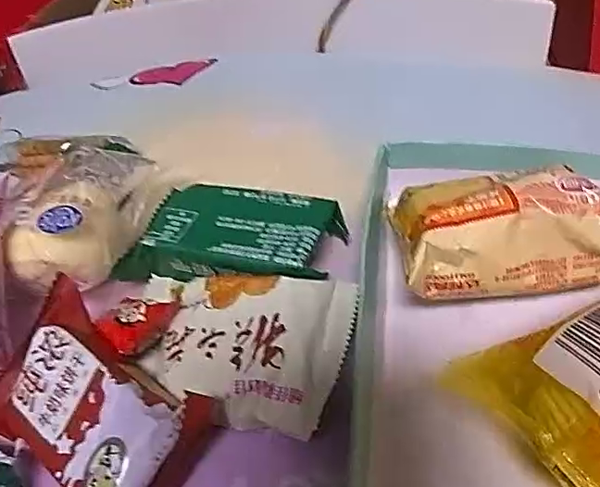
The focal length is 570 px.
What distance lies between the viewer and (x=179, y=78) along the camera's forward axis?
365 mm

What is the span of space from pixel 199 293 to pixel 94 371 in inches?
2.12

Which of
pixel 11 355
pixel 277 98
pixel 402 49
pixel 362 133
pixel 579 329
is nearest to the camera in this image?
pixel 579 329

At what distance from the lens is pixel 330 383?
167 millimetres

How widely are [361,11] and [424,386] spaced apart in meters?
0.279

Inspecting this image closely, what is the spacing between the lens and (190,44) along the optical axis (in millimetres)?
397

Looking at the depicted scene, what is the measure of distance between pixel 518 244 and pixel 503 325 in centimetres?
3.3

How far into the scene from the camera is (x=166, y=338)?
0.648 feet

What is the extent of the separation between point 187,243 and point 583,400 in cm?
14.7

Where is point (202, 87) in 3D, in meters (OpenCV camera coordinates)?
(-0.060, -0.101, 0.350)

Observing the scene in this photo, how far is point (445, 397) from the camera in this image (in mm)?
177

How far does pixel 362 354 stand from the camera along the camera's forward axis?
0.168 m

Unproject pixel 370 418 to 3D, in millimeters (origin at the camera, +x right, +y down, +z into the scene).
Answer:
(22, 53, 166)

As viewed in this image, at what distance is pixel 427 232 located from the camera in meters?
0.178

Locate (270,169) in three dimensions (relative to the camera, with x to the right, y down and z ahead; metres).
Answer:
(-0.014, -0.036, 0.277)

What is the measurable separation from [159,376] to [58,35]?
0.336m

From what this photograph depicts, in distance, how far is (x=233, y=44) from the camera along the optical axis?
39.5 cm

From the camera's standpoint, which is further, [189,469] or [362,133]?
[362,133]

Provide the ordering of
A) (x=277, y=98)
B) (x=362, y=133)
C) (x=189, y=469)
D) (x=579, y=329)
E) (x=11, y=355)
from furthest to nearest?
(x=277, y=98) → (x=362, y=133) → (x=11, y=355) → (x=189, y=469) → (x=579, y=329)

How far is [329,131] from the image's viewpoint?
0.297 m

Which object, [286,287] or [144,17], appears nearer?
[286,287]

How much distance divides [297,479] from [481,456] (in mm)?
58

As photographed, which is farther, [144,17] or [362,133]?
[144,17]
